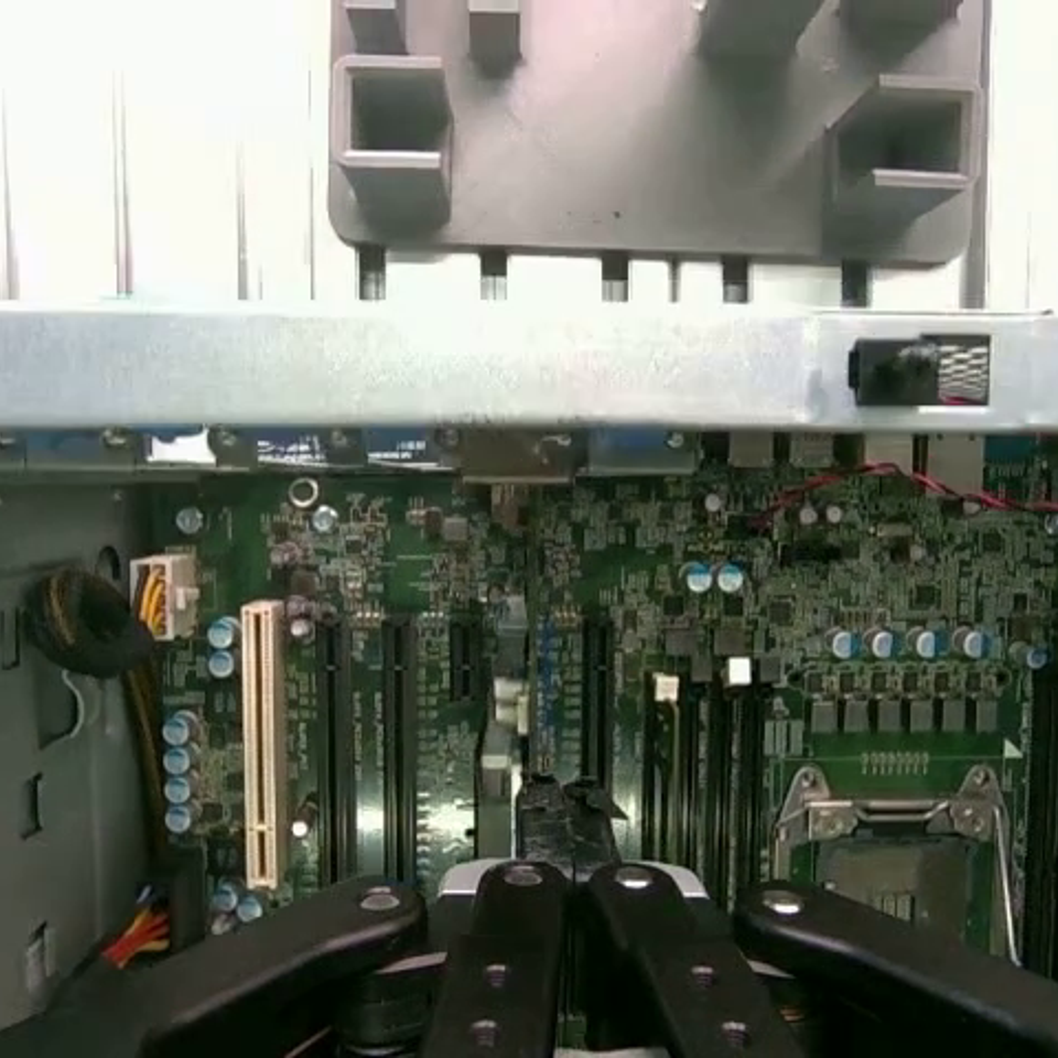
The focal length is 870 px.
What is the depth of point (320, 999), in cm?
9.2
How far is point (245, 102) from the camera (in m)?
0.280
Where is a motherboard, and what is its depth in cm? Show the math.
Location: (790, 651)
Opposite edges: (164, 687), (1037, 696)
Span in pixels = sqrt((1037 - 164)^2 + (696 - 687)^2) = 873 px
True span ≈ 27.6 cm
Depth = focal length * true span / span in pixels = 870 * 27.6 / 873 = 27.5 cm
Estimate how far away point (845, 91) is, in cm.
28.1
